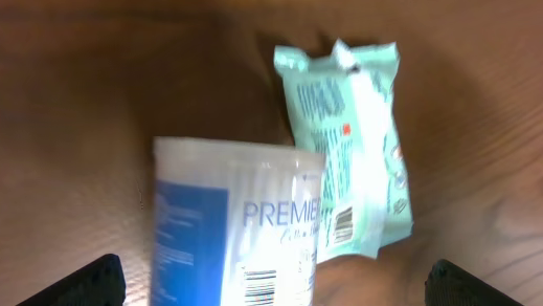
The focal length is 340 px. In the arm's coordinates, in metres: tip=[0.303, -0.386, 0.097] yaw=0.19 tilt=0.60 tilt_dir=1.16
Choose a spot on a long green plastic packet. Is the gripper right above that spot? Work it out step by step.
Long green plastic packet: pixel (338, 85)
Where the gripper would land: (245, 251)
Error right in the image ≈ 0.062 m
Error up in the image ≈ 0.077 m
Image right, in the arm's axes = (cos(yaw), sin(yaw)) = (cos(0.19), sin(0.19)) = (0.982, 0.189)
Image up, in the arm's axes = (-sin(yaw), cos(yaw)) = (-0.189, 0.982)
Move = error right × image right + error up × image up = 0.062 × (0.982, 0.189) + 0.077 × (-0.189, 0.982) = (0.046, 0.087) m
Target = tip + move = (0.303, -0.386) + (0.046, 0.087) = (0.349, -0.299) m
Distance to move = √(0.046² + 0.087²) = 0.098 m
Lined up (within 0.02 m)? 0.098 ≥ 0.02, so no
